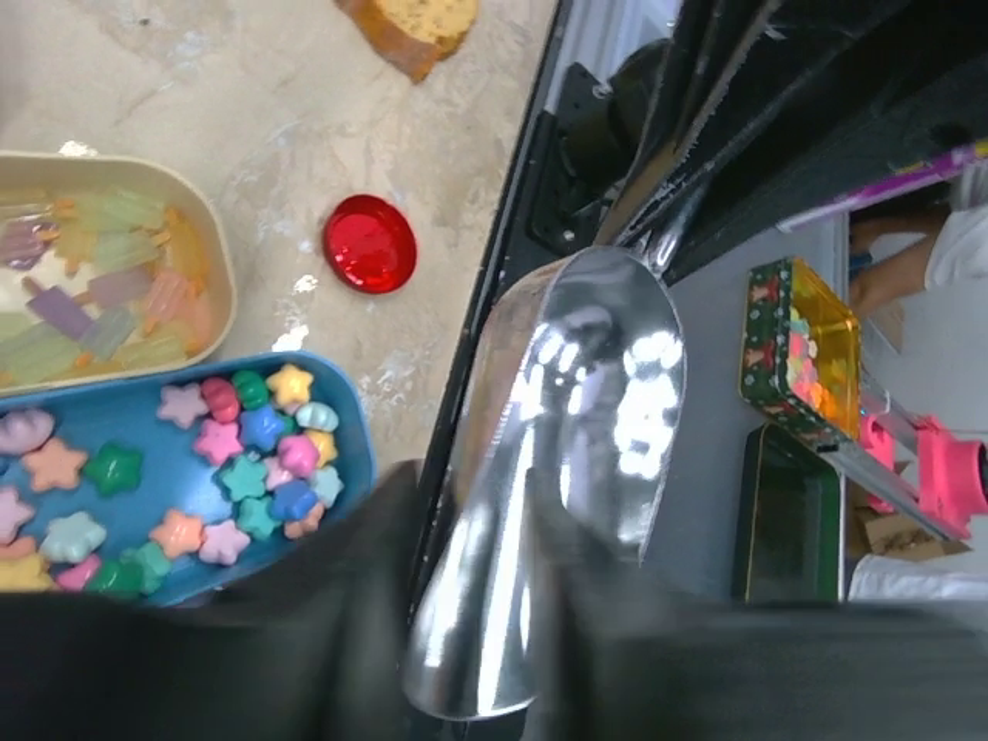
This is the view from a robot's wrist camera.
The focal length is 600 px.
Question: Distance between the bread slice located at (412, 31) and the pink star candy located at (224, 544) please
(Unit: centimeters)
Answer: 35.7 centimeters

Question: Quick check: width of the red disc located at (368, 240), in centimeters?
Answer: 6.4 centimeters

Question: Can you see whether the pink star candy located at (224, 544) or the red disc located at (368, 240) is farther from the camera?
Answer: the red disc

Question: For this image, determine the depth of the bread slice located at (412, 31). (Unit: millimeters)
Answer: 421 millimeters

